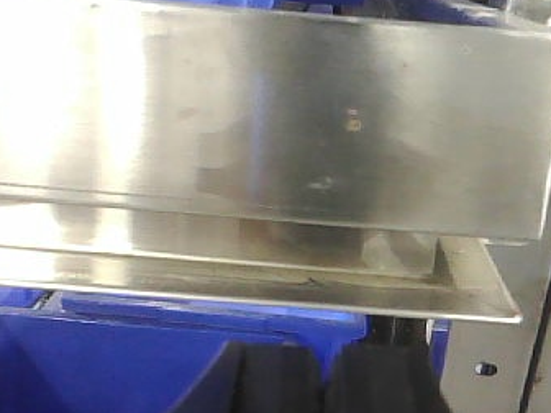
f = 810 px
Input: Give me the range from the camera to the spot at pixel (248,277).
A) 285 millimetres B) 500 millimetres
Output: A
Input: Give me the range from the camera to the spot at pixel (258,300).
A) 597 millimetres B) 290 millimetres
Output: B
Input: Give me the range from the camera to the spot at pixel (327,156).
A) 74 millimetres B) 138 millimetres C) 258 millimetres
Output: C
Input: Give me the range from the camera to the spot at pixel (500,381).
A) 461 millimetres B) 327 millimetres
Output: A
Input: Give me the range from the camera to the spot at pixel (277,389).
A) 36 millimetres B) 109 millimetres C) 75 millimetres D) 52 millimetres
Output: B
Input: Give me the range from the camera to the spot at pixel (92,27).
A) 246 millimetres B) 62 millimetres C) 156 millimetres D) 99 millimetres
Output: A
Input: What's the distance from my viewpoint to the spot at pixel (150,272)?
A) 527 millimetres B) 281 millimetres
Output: B
